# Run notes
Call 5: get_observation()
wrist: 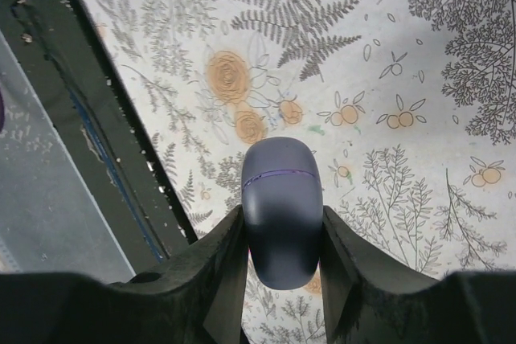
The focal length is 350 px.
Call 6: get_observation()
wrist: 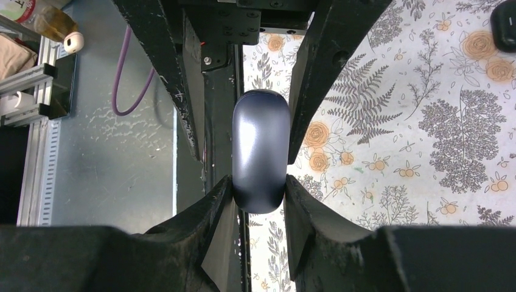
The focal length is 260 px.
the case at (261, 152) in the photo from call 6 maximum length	5.9 centimetres
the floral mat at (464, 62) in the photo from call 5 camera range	19.3 centimetres
